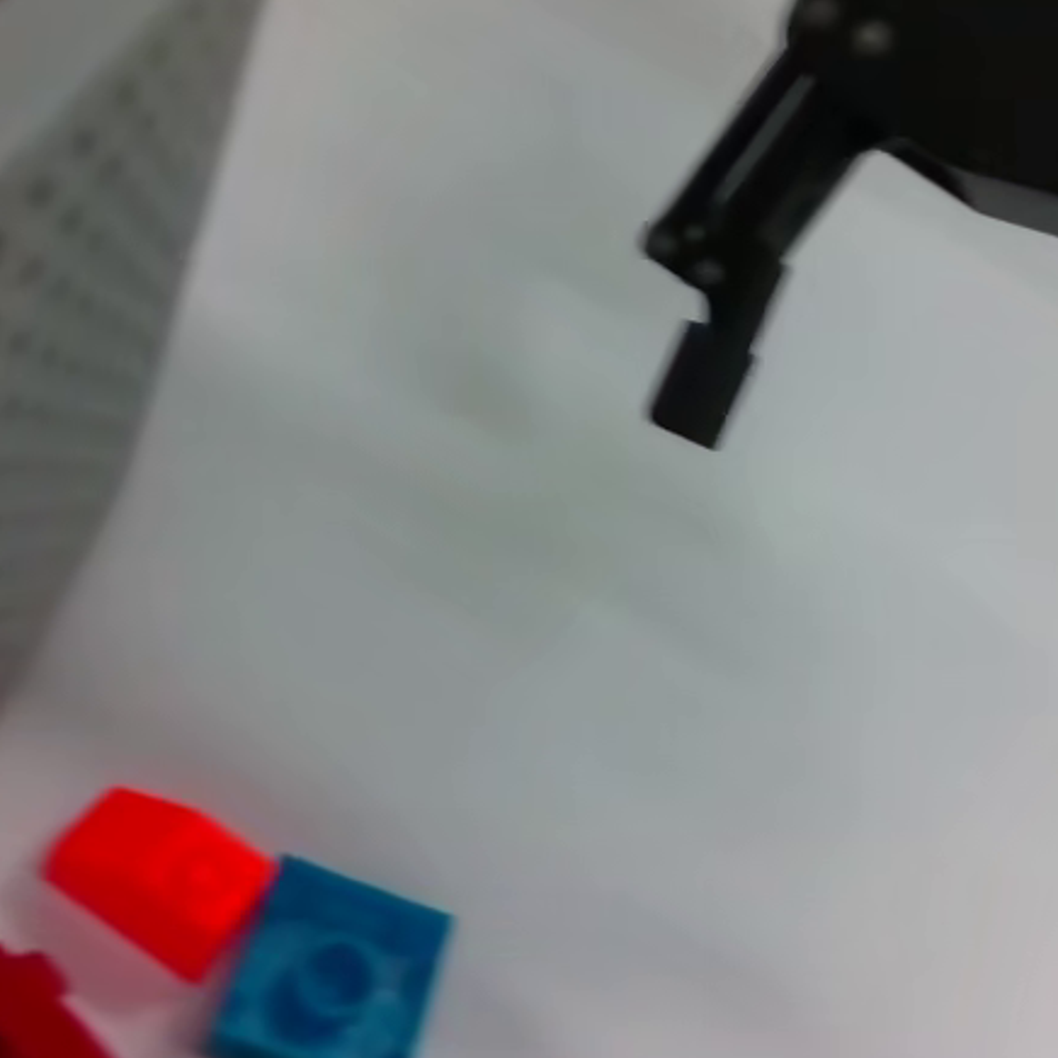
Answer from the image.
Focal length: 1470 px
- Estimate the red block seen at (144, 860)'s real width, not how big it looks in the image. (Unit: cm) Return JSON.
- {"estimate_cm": 2.2}
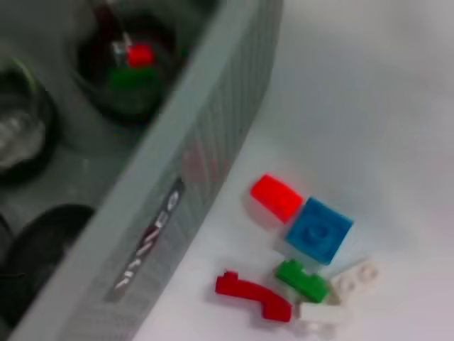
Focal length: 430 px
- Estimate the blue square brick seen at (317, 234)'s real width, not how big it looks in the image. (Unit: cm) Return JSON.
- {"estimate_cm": 3.1}
